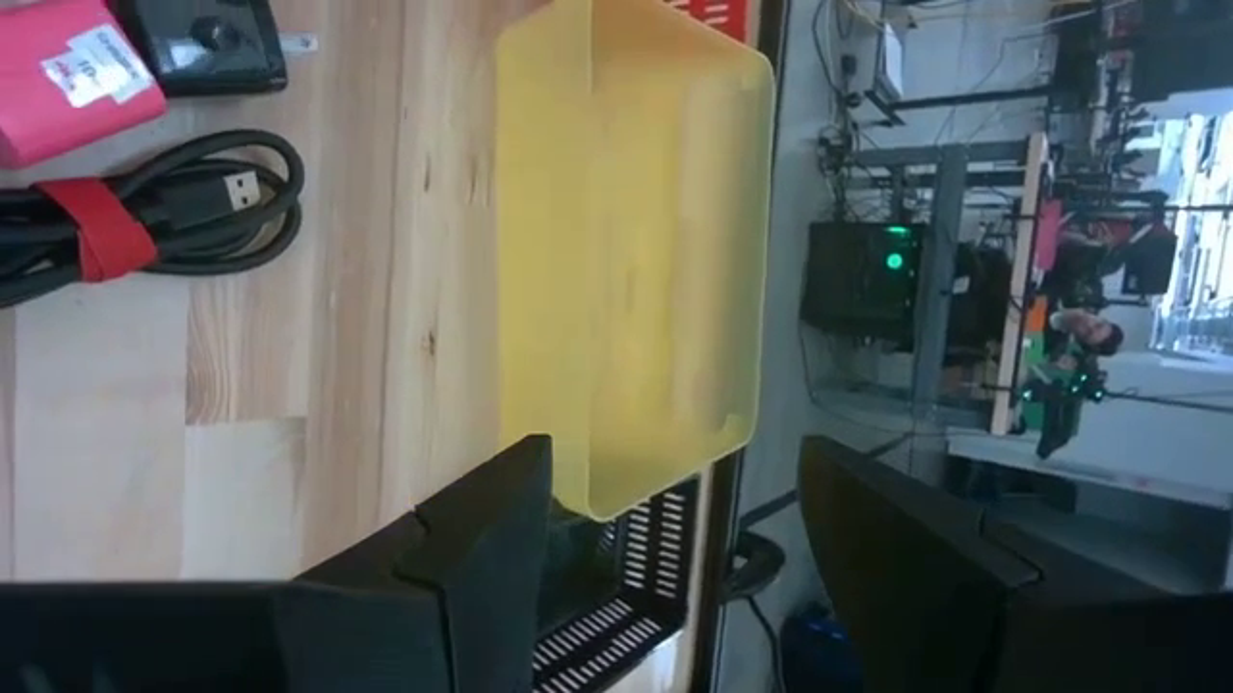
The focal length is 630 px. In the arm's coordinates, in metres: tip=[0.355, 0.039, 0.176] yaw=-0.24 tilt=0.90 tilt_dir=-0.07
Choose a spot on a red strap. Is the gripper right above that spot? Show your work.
Red strap: at (118, 249)
Where the gripper would land: (235, 324)
Offset right in the image ≈ -0.037 m
Offset up in the image ≈ 0.031 m
Image right, in the arm's axes = (cos(yaw), sin(yaw)) = (cos(-0.24), sin(-0.24)) = (0.971, -0.238)
Image up, in the arm's axes = (-sin(yaw), cos(yaw)) = (0.238, 0.971)
Move = offset right × image right + offset up × image up = -0.037 × (0.971, -0.238) + 0.031 × (0.238, 0.971) = (-0.029, 0.039) m
New position = tip + move = (0.355, 0.039) + (-0.029, 0.039) = (0.326, 0.078) m
Length of the move = √((-0.029)² + 0.039²) = 0.049 m
Lined up (within 0.02 m)? 0.049 ≥ 0.02, so no
